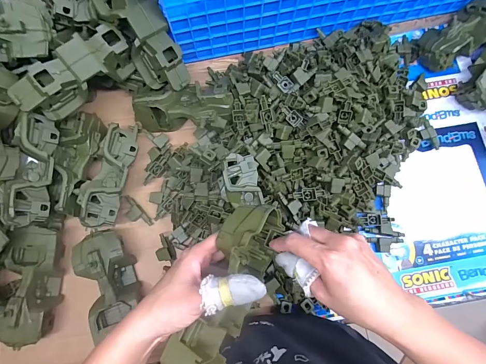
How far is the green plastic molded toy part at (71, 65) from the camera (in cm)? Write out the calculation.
Opposite edges: (18, 107), (125, 40)
True span ≈ 19.7 cm
Apparent span = √((125 − 18)² + (107 − 40)²) = 126 px
Focal length ≈ 290 px
Depth = focal length × true span / apparent span = 290 × 19.7 / 126 = 45.3 cm
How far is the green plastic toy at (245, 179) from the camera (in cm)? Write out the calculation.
Opposite edges: (236, 153), (236, 207)
True span ≈ 8.3 cm
Apparent span = 207 − 153 = 54 px
Depth = focal length × true span / apparent span = 290 × 8.3 / 54 = 44.6 cm
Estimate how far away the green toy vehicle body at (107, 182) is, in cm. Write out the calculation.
Opposite edges: (120, 127), (89, 227)
True span ≈ 17.2 cm
Apparent span = √((120 − 89)² + (227 − 127)²) = 105 px
Depth = focal length × true span / apparent span = 290 × 17.2 / 105 = 47.5 cm
